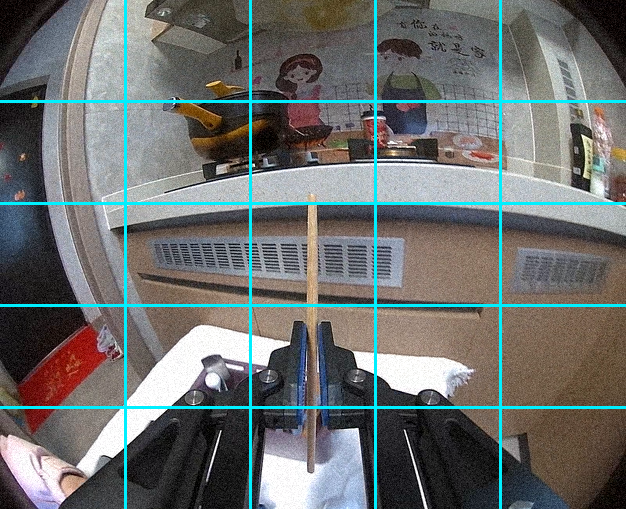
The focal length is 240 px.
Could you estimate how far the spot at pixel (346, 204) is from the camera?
31.5 cm
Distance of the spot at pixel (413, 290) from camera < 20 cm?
no
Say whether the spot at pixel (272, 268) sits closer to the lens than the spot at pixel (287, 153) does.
yes
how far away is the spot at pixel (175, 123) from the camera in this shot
72.8 cm
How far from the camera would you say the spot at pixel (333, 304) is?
43.0 cm
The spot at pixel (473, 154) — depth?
64.7 cm
